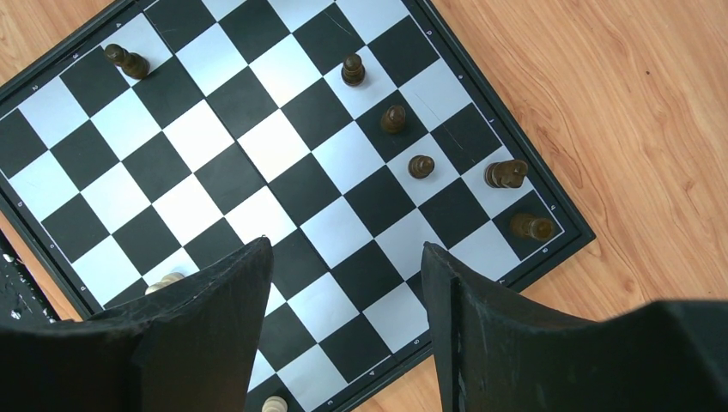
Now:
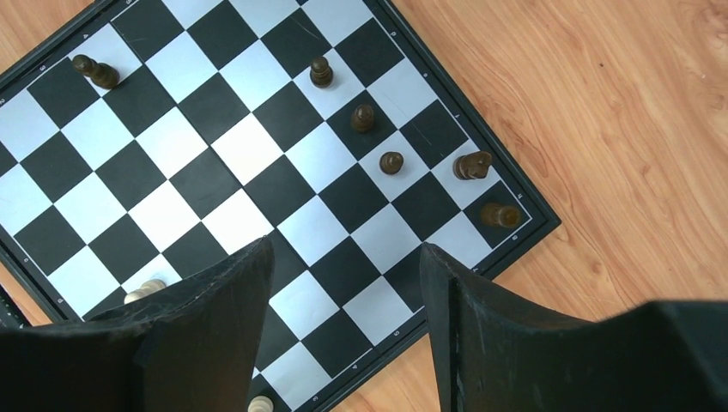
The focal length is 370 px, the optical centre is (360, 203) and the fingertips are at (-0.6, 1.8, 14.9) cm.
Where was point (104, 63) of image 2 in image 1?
[135, 53]
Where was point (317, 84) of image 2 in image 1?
[348, 82]
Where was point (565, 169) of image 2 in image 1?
[601, 181]
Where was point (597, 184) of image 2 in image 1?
[636, 198]
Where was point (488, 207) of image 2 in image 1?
[519, 217]
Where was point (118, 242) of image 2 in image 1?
[141, 233]
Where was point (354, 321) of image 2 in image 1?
[373, 326]
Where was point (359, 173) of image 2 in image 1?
[386, 176]
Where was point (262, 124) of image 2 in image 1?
[290, 120]
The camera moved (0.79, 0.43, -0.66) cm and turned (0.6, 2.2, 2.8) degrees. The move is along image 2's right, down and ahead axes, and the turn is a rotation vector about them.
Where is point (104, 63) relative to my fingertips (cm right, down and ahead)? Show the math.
In image 1: (135, 53)
Lens distortion: small
Corrected for the turn = (135, 53) rotated by (-0.6, -2.2, -2.8) degrees = (109, 66)
Disparity in x = 109 − 104 = 5 px, too small to triangulate
Estimated depth ≈ 23.8 cm
Right of the camera ≈ -16.7 cm
Down from the camera ≈ -9.1 cm
From the fingertips = (right, down, depth) − fingertips = (-16.7, -9.1, 23.8) − (-0.6, 1.8, 14.9) = (-16.1, -10.9, 8.9) cm
Is that point where the fingertips would close? no
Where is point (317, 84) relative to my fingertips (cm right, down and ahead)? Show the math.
In image 1: (348, 82)
Lens distortion: small
Corrected for the turn = (348, 82) rotated by (-0.6, -2.2, -2.8) degrees = (328, 87)
Disparity in x = 328 − 317 = 11 px
Pixels from centre = 328 − 360 = -32 px
Depth = (focal length × move right − pixels from centre × move ahead) / disparity = (370 × 0.79 − (-32) × (-0.66)) / 11 = (292.3 − 21.12) / 11 = 271.18 / 11 = 24.7 cm
Right of the camera = (x − centre x) × depth / focal length = (317 − 360) × 24.7 / 370 = -2.9 cm
Down from the camera = (y − centre y) × depth / focal length = (84 − 203) × 24.7 / 370 = -7.9 cm
From the fingertips = (right, down, depth) − fingertips = (-2.9, -7.9, 24.7) − (-0.6, 1.8, 14.9) = (-2.3, -9.7, 9.8) cm
Is that point where the fingertips would close? no
